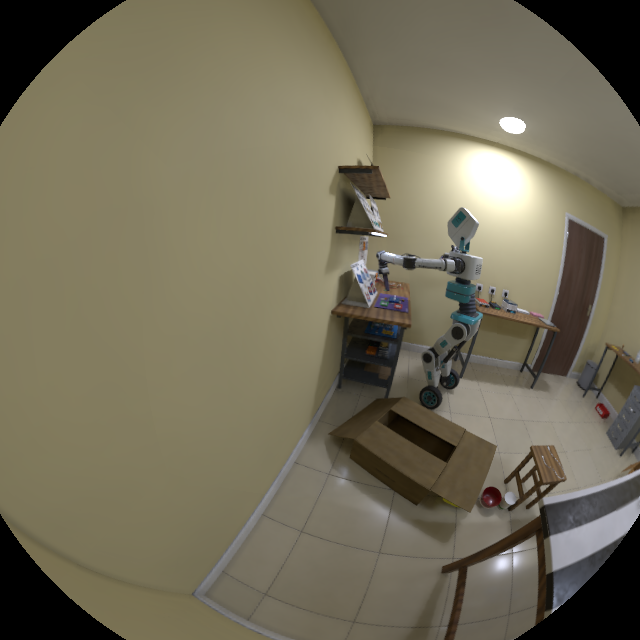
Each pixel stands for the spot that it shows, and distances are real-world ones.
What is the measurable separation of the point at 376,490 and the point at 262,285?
1.23 metres

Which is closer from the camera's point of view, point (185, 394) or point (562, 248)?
point (185, 394)

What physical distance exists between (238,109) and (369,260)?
2.16 metres

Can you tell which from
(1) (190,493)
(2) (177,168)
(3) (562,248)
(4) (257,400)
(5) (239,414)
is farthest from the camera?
(3) (562,248)

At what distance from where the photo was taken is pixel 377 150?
1.89 meters

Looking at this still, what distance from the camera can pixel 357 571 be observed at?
1.803ft

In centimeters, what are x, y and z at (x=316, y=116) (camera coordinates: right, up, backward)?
(-1.5, 88.2, -69.6)

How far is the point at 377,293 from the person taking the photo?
1.80 metres

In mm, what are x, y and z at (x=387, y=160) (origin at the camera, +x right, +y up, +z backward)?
(716, 1691, -1901)

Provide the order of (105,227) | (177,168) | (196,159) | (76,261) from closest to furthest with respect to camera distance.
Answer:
(76,261)
(105,227)
(177,168)
(196,159)

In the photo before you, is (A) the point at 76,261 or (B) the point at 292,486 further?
(B) the point at 292,486

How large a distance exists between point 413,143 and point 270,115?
2113mm

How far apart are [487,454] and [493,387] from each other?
1201 millimetres

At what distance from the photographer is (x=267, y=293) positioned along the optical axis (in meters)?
0.69

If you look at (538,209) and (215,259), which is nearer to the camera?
(215,259)

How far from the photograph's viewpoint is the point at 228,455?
1.938 feet

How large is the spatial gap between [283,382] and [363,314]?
0.66m

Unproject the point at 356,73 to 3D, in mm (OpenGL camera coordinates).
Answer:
(268, 1813, -921)

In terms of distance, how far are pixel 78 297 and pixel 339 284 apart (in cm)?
138.5

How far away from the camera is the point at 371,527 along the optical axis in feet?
2.56

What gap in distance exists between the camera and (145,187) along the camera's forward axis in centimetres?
24.8

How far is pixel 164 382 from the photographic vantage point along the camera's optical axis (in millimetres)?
366

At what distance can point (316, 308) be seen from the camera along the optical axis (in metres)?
1.14
